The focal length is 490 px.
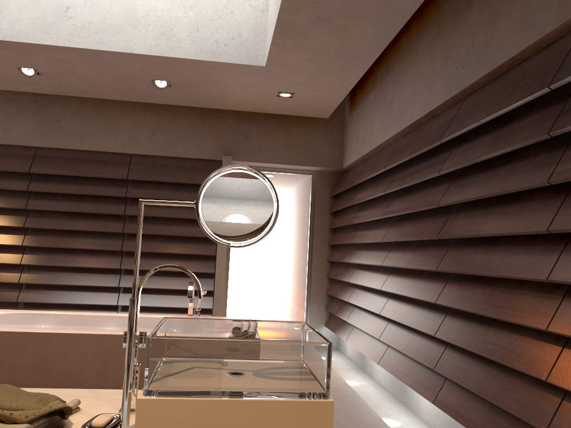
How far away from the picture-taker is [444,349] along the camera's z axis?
284 centimetres

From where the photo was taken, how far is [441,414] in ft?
10.1

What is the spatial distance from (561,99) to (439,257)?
1.18m

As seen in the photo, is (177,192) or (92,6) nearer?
(92,6)

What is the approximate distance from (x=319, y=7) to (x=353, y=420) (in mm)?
2539

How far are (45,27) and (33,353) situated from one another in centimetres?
247

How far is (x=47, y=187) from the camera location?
513 cm

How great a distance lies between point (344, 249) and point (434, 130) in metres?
2.31

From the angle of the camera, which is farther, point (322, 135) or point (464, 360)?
point (322, 135)

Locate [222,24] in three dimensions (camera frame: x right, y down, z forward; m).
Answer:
(-0.50, -1.52, 3.96)

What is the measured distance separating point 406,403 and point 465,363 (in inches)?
47.9

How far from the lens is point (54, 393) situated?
130 centimetres

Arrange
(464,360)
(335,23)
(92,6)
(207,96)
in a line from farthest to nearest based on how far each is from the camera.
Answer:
(207,96), (92,6), (335,23), (464,360)

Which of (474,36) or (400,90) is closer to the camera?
(474,36)

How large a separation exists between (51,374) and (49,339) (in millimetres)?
196

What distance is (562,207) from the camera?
6.27ft

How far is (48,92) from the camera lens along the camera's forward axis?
16.3 feet

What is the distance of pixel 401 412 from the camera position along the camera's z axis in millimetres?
3494

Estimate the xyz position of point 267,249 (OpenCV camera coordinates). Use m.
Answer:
(-0.20, 0.41, 5.73)

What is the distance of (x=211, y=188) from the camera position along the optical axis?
1.07m

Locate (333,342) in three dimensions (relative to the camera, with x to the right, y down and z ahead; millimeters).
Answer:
(552, 1488, 5725)

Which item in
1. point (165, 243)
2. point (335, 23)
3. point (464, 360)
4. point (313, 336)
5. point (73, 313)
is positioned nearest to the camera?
point (313, 336)

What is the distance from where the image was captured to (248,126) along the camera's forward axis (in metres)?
5.52
